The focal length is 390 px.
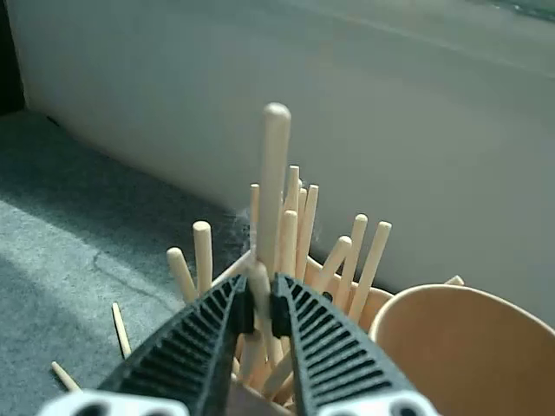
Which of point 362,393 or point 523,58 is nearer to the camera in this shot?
point 362,393

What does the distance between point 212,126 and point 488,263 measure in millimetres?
314

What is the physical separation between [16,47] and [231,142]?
1.253 feet

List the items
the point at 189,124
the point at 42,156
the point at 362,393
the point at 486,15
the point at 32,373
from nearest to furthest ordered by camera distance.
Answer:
1. the point at 362,393
2. the point at 486,15
3. the point at 32,373
4. the point at 189,124
5. the point at 42,156

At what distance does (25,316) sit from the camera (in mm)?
318

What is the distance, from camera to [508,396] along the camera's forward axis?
15.6 cm

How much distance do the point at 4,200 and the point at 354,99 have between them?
390 millimetres

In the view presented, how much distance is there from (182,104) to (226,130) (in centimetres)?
6.5

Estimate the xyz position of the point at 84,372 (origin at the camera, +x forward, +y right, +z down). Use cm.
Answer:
(28.9, -15.0, 12.1)

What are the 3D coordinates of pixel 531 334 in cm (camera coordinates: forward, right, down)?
(14.8, 9.2, 4.8)

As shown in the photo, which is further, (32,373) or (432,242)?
(432,242)

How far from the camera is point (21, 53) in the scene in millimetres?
560

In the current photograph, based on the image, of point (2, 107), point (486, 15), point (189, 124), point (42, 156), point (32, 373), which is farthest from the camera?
point (2, 107)

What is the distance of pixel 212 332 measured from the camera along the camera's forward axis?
99mm

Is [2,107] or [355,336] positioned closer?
[355,336]

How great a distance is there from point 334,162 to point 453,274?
0.157 metres

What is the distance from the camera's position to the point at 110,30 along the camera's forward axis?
1.497ft

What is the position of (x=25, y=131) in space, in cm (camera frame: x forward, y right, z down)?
(56.2, -37.6, -11.1)

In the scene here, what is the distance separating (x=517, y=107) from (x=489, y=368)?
20.6 centimetres

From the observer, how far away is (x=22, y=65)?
1.877 ft

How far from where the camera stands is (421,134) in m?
0.331

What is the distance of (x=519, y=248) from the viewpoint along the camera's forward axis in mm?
333

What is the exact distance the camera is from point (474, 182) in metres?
0.326
